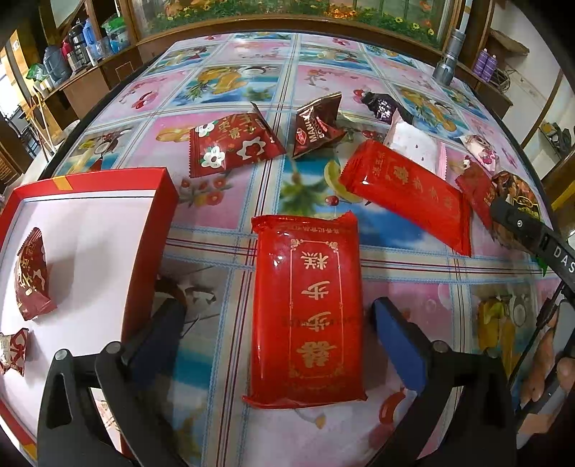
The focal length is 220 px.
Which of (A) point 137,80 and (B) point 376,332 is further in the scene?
(A) point 137,80

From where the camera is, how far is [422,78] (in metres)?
0.278

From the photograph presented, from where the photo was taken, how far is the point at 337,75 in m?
0.236

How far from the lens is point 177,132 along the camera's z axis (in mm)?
179

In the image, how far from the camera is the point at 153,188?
0.132 metres

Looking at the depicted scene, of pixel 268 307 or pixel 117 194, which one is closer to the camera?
pixel 268 307

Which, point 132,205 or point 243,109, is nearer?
point 132,205

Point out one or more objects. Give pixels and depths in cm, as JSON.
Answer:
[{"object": "dark brown packet", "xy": [316, 127], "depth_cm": 14.8}, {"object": "red box", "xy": [151, 230], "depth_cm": 10.6}, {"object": "red flowered packet", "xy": [231, 145], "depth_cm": 14.2}]

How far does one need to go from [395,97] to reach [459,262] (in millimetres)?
222

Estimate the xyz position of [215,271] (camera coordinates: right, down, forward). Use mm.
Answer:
(-35, 20, 120)

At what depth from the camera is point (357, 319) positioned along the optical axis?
0.308 feet

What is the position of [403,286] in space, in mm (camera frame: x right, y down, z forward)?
(76, 31, 115)

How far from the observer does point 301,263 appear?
0.106 m

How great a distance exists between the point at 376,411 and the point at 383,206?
127 mm

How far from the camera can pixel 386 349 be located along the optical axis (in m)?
0.087

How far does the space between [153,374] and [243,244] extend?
0.086m

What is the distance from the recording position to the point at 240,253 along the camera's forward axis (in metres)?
0.125

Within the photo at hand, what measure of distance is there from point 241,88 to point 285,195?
166mm
